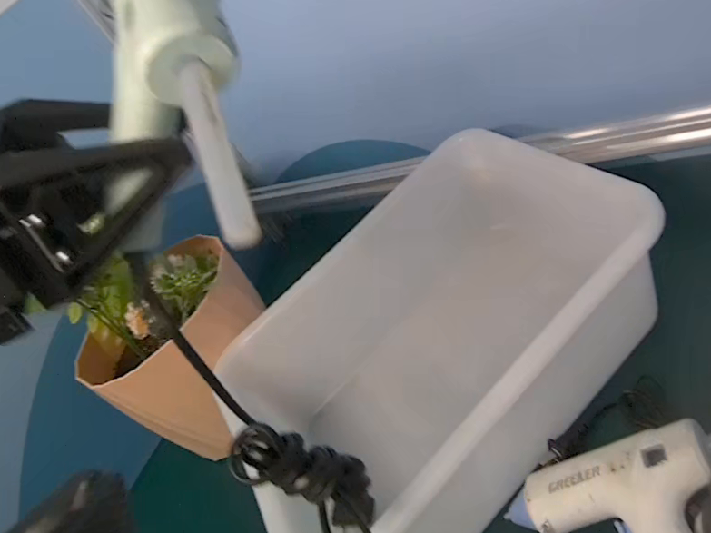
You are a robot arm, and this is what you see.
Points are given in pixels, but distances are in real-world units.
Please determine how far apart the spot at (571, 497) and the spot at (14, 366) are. 26.0 in.
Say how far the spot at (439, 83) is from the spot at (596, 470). 17.7 in.
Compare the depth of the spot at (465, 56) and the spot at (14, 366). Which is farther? The spot at (14, 366).
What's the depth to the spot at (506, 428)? 19.2 in.
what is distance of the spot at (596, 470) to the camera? 18.3 in.
